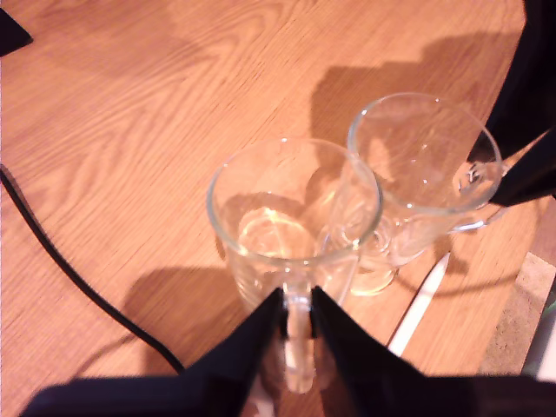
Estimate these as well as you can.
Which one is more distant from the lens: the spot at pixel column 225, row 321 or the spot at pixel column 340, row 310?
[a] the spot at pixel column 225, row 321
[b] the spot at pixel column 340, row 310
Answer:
a
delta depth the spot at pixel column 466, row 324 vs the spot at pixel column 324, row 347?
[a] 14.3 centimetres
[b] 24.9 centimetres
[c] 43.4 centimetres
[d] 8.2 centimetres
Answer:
a
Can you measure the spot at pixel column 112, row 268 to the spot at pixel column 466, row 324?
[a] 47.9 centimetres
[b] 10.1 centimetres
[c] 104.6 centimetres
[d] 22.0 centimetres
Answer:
d
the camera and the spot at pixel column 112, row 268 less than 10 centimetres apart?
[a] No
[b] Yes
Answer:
a
